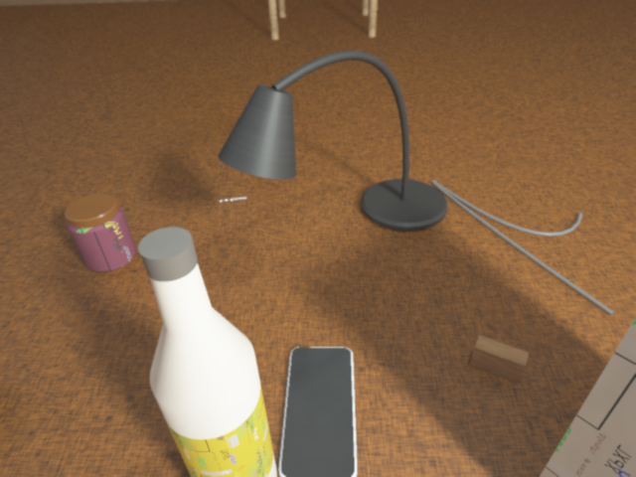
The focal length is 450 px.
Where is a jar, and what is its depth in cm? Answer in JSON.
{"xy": [100, 233], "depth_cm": 64.6}
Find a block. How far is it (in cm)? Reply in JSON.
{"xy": [499, 359], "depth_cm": 51.0}
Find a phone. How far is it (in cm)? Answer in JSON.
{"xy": [319, 414], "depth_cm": 48.5}
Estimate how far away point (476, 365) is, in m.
0.533
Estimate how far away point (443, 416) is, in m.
0.488
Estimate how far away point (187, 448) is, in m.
0.335
